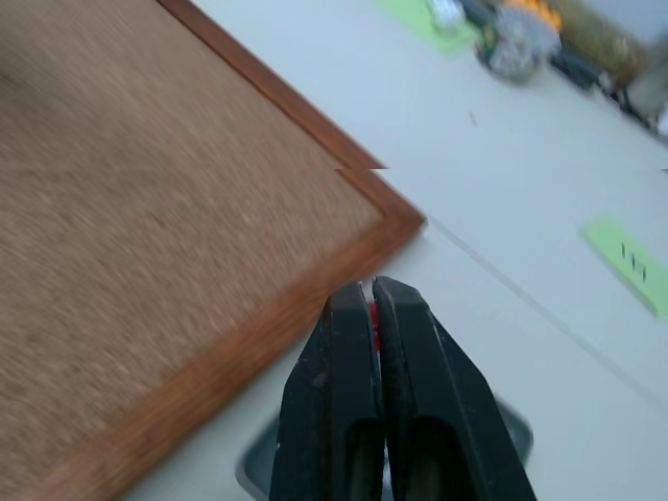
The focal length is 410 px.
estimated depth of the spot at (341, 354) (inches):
3
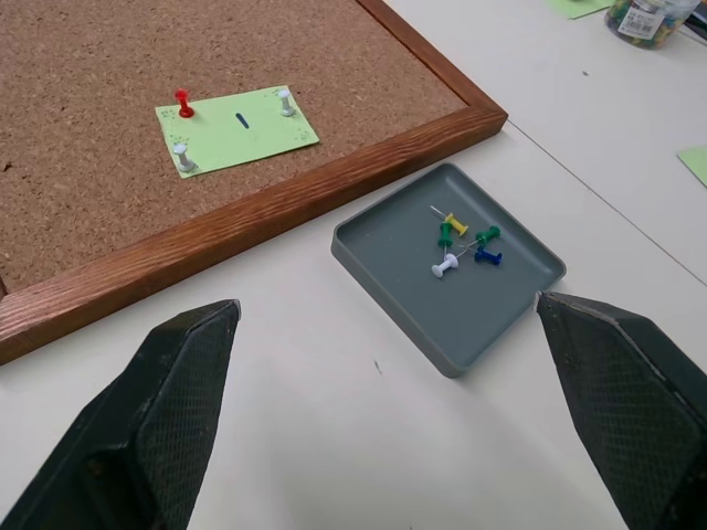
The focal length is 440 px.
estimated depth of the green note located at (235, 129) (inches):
9
